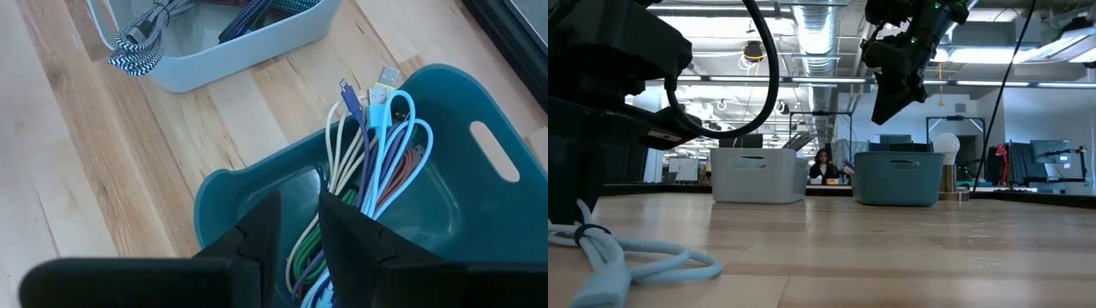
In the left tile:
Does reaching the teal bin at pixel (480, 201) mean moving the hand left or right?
right

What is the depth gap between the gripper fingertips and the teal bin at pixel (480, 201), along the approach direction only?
approximately 91 mm

